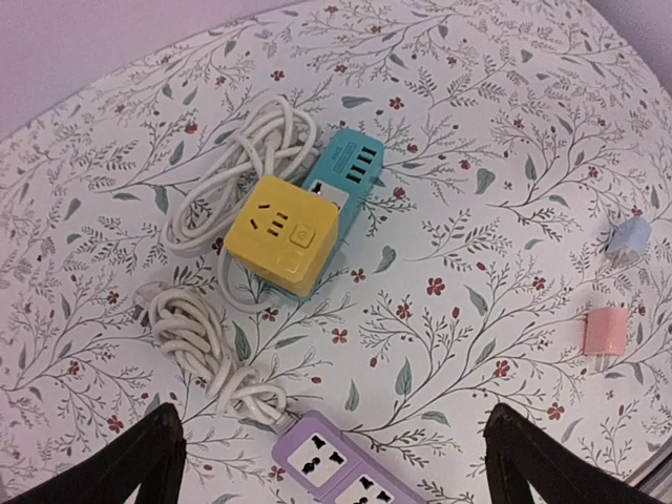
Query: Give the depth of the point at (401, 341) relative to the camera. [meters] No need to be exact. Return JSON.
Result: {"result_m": 0.29}
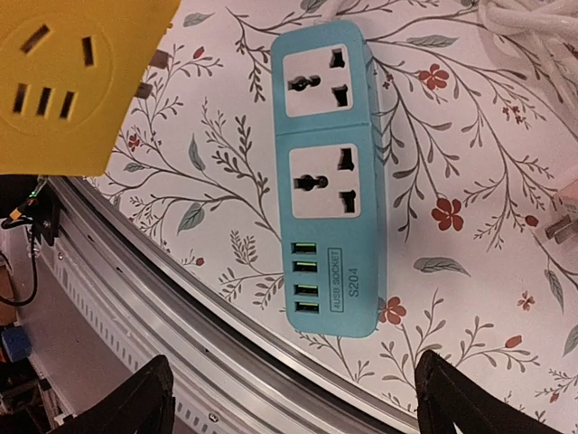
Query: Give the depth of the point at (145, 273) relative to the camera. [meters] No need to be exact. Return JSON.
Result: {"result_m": 0.26}
